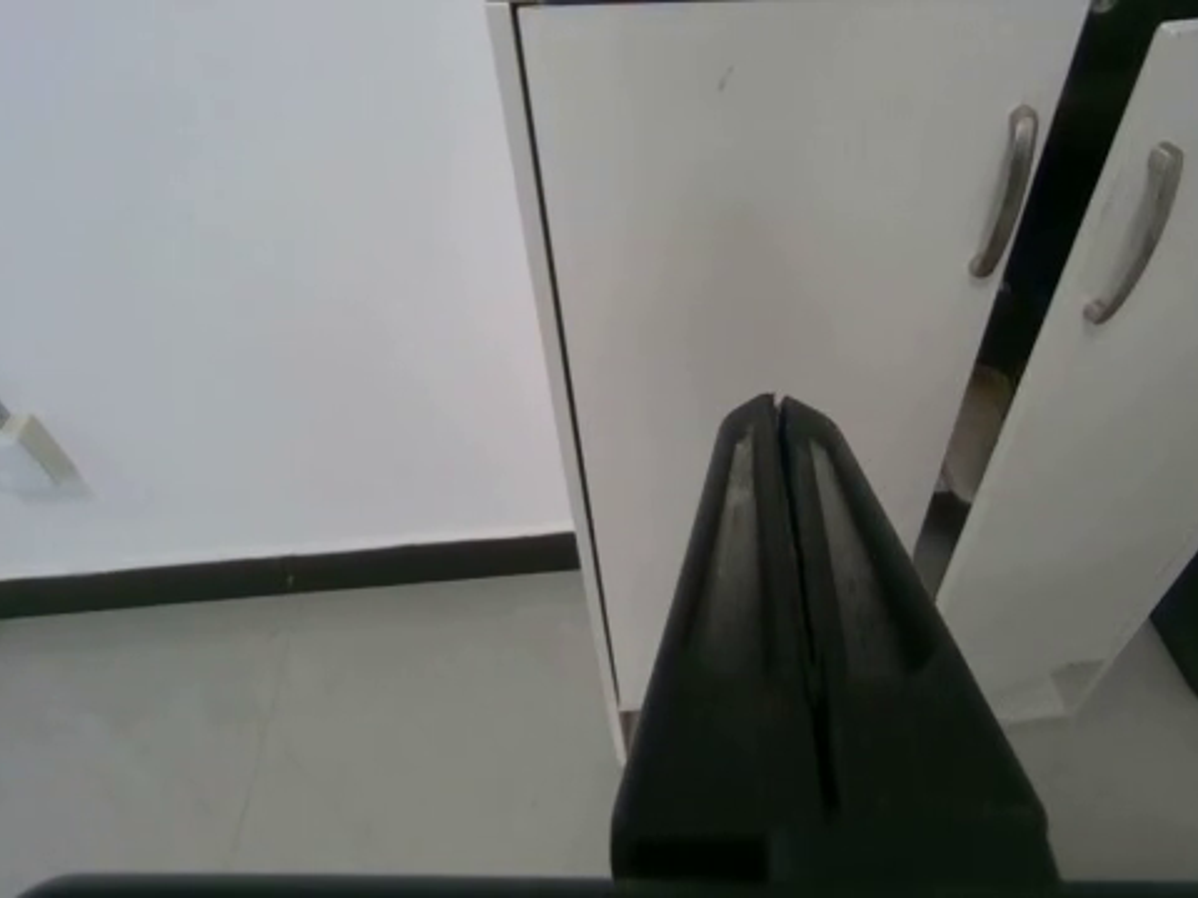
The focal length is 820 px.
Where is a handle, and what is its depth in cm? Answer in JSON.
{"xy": [1166, 160], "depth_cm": 37.0}
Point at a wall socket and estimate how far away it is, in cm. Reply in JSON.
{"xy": [11, 460], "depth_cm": 74.7}
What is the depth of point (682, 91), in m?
0.32
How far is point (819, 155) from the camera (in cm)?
35.6
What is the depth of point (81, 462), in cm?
78.9
